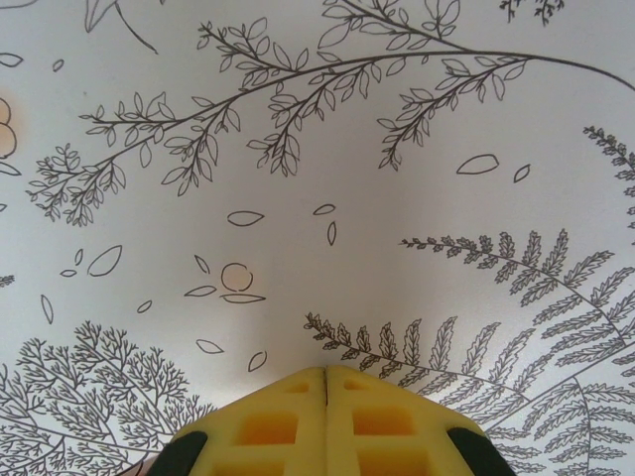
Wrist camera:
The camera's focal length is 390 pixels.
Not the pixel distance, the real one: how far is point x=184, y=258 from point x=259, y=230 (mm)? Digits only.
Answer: 19
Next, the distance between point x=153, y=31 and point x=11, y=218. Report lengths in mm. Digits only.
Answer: 56
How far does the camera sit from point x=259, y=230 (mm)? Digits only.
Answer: 87
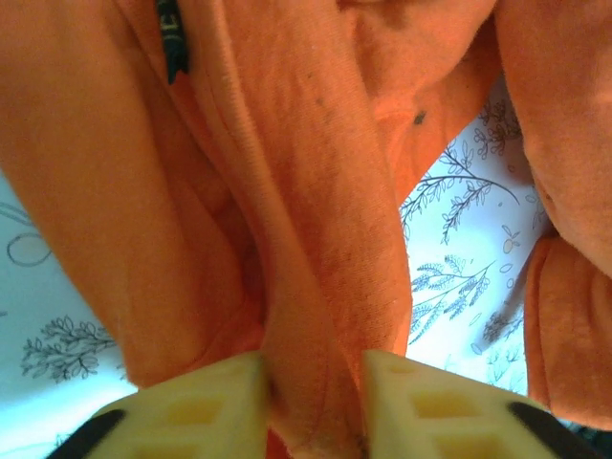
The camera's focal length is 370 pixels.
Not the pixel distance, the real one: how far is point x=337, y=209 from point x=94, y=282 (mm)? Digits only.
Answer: 61
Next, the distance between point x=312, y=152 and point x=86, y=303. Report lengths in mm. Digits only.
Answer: 69
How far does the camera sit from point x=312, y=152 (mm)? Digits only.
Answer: 89
